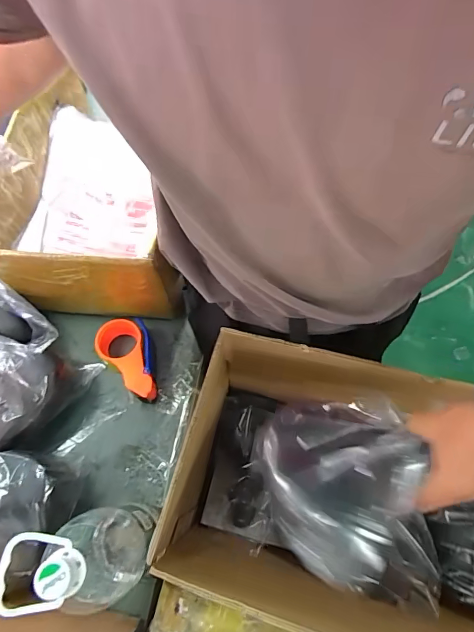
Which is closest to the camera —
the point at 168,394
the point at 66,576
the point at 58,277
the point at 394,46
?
the point at 394,46

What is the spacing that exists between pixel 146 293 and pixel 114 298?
2.57 inches

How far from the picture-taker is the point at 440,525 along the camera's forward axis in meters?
0.68

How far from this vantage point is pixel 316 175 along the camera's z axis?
23.8 centimetres

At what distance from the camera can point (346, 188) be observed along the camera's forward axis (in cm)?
24.2

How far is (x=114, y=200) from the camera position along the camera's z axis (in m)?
0.79

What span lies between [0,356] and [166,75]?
576 mm

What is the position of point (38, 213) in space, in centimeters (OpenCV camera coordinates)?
(-37.9, -19.5, 76.4)

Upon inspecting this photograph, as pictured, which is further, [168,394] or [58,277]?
[168,394]

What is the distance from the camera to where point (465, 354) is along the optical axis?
58.48 inches

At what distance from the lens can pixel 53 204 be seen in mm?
777

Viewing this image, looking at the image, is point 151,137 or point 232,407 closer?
point 151,137

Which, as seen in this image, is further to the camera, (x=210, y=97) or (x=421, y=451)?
(x=421, y=451)

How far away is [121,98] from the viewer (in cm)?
26.2

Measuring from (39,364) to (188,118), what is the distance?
53.9 centimetres

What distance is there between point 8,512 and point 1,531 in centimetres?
2.5

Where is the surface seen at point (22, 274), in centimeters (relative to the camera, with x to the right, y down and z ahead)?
(-33.3, -6.4, 62.0)

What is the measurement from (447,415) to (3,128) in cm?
76.9

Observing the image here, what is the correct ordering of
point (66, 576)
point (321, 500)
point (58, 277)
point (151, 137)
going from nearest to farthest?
point (151, 137) → point (66, 576) → point (321, 500) → point (58, 277)

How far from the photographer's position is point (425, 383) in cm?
53.1

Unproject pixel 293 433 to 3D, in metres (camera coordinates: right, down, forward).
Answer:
(0.066, 0.137, 0.468)

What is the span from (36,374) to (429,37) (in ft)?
2.18

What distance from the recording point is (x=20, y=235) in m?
0.73
